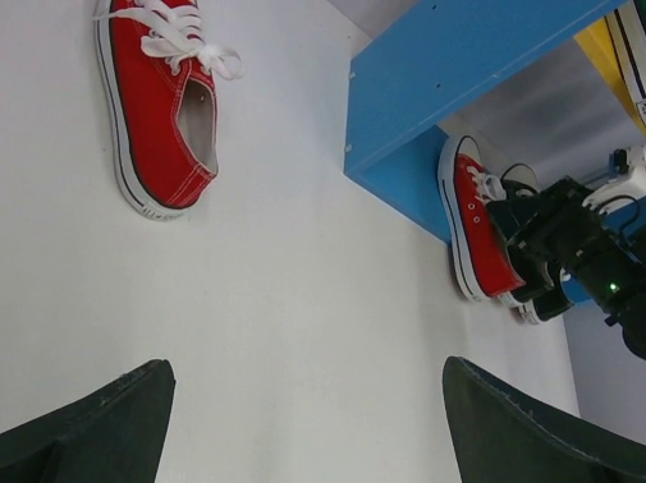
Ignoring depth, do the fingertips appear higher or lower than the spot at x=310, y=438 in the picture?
higher
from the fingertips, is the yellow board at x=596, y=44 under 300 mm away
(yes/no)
no
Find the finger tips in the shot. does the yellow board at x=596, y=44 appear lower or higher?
higher
